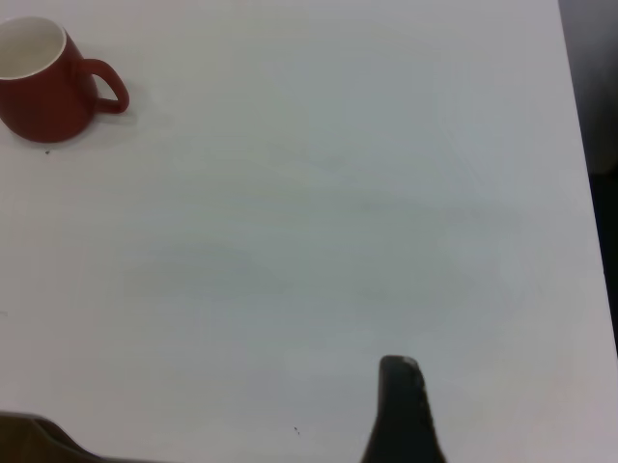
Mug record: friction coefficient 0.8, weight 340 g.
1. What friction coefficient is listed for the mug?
0.8
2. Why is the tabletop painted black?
It isn't; it's whitish-grey.
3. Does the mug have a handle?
Yes, it has one.
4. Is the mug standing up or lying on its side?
Standing upright.
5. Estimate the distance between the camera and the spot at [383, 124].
593 millimetres
